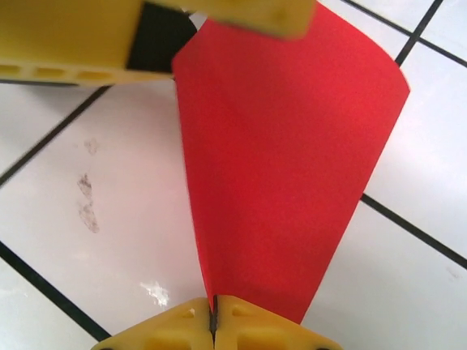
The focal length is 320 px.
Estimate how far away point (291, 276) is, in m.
0.116
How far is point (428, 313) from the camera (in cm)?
11.6
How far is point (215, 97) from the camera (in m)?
0.135
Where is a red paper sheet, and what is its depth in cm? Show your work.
Position in the image: (289, 121)
Endpoints: (180, 110), (360, 194)
Apparent size = √((360 − 180)² + (194 − 110)²) = 199 px
Actual size ≈ 8.2 cm
Distance = focal length × actual size / apparent size = 320 × 8.2 / 199 = 13.2 cm
